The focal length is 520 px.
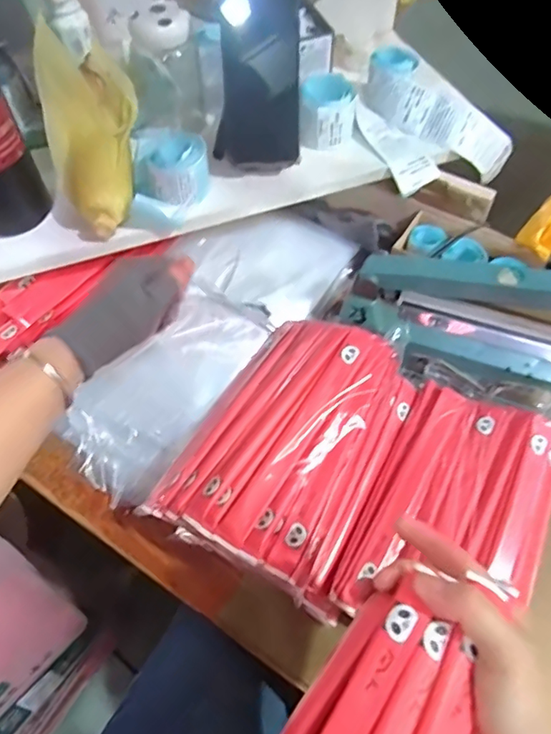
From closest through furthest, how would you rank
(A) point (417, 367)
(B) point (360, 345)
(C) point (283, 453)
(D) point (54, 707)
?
(C) point (283, 453)
(B) point (360, 345)
(A) point (417, 367)
(D) point (54, 707)

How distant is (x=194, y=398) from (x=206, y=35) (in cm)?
48.0

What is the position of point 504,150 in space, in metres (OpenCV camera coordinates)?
(0.280, -0.264, 0.633)

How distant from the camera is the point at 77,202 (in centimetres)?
52.9

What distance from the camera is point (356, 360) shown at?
0.49 meters

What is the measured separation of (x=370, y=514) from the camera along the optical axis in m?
0.46

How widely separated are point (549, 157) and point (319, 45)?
773mm

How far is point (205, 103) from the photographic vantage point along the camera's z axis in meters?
0.64

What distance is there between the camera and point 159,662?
48.2 centimetres

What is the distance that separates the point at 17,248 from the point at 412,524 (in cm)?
46.5

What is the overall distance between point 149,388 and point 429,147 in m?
0.43

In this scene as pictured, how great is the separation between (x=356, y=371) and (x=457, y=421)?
0.12 m

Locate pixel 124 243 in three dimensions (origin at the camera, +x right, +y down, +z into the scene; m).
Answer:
(-0.158, -0.129, 0.544)

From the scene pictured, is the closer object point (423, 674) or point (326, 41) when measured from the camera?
point (423, 674)

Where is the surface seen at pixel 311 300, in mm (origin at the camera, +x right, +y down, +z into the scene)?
(41, -76, 589)

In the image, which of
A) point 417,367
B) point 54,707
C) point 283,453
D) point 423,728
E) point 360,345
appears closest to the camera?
point 423,728

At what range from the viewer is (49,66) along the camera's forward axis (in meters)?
0.51

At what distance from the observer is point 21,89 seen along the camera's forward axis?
62.4cm

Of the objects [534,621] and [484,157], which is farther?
[484,157]

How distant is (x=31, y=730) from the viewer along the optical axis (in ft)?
2.34

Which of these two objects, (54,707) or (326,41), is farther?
(54,707)

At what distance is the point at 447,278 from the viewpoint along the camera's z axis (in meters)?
0.49

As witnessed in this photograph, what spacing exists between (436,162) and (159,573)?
0.54 m
